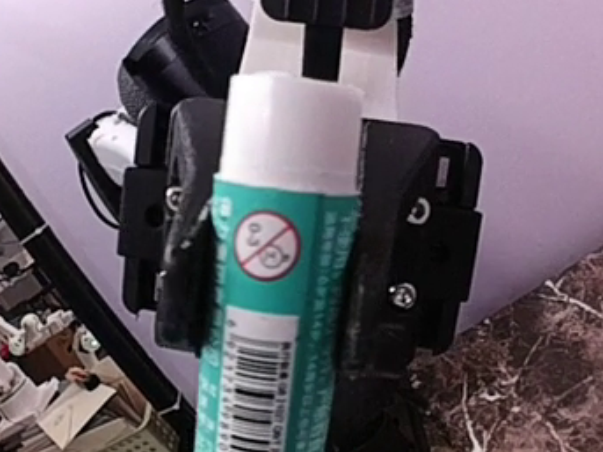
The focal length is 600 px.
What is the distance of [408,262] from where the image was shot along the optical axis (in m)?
0.16

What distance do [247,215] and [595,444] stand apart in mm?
453

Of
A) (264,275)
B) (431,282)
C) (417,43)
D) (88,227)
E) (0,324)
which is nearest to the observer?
(264,275)

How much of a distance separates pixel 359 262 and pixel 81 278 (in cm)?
65.8

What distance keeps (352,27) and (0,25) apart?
0.60 metres

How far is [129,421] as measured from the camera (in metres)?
0.74

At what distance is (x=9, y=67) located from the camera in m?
0.62

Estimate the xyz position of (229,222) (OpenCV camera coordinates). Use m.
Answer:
(-0.011, -0.001, 0.088)

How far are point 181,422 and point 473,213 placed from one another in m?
0.68

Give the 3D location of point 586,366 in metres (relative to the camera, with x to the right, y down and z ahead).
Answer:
(0.262, 0.129, 0.504)

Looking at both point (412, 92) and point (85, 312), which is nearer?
point (412, 92)

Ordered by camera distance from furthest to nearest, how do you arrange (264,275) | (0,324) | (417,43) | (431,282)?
(0,324) > (417,43) > (431,282) > (264,275)

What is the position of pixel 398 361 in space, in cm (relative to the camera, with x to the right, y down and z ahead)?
(2.5, 3.4, 15.0)

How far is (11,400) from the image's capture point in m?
1.15

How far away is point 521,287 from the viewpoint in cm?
70.1

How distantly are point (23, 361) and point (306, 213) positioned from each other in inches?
55.56

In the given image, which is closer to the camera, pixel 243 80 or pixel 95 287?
pixel 243 80

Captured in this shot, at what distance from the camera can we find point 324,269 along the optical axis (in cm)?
9.0

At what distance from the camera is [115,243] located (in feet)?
2.24

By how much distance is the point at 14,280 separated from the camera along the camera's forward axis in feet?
2.85

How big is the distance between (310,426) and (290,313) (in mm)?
21

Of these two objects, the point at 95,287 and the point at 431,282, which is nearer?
the point at 431,282

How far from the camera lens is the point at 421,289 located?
0.17 metres
